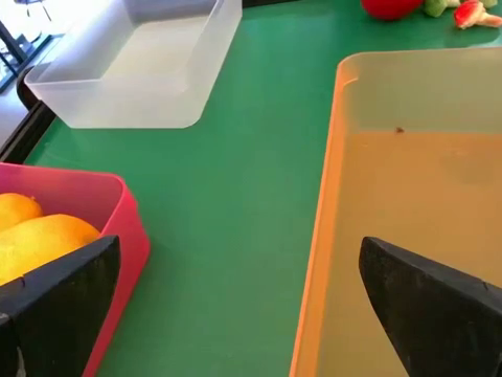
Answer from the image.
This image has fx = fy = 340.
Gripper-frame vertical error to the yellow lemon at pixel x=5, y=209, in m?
down: 0.047 metres
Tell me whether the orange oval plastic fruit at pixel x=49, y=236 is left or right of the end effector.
left
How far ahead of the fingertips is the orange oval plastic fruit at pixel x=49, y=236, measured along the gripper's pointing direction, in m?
0.098 metres
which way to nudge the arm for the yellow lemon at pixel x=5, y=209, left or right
left
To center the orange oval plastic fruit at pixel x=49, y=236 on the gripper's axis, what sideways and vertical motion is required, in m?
left: 0.116 metres; down: 0.046 metres
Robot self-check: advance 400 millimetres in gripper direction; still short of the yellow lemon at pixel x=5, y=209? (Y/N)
N
